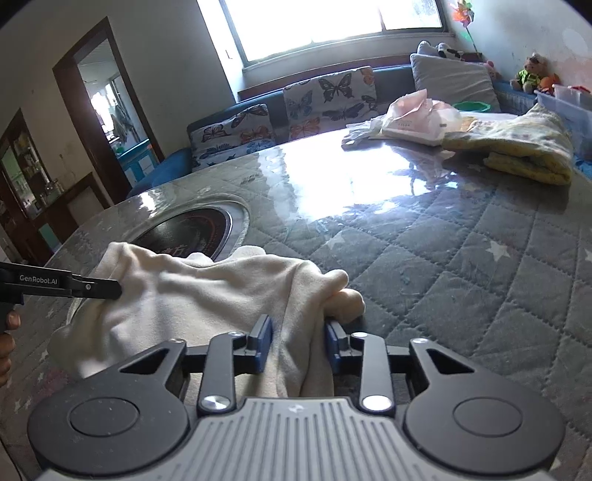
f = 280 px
**Tell me the distance from the viewpoint to the surface at x=371, y=373.**
6.9 centimeters.

**Given the surface at x=186, y=160 and the surface at x=121, y=157, return the one farther from the camera.**
The surface at x=121, y=157.

**How far into the scene is the surface at x=443, y=332, counting from the camera?**
14.3 centimeters.

**Tell me which of the surface at x=330, y=173 and the surface at x=301, y=384 sits nearer to the lens.**
The surface at x=301, y=384.

